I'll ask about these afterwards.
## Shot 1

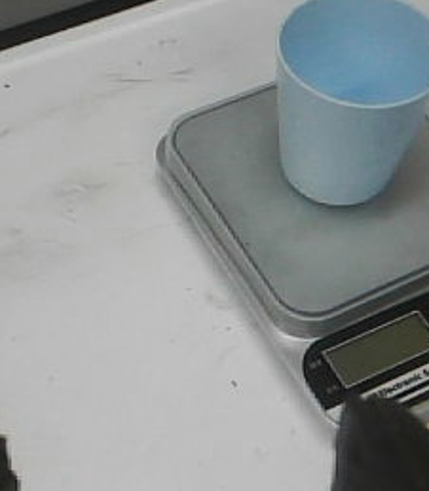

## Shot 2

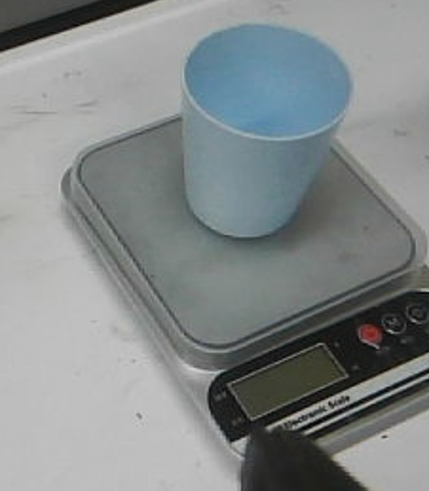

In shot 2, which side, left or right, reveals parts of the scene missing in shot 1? Right.
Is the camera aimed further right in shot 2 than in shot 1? Yes.
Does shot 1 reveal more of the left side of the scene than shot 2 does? Yes.
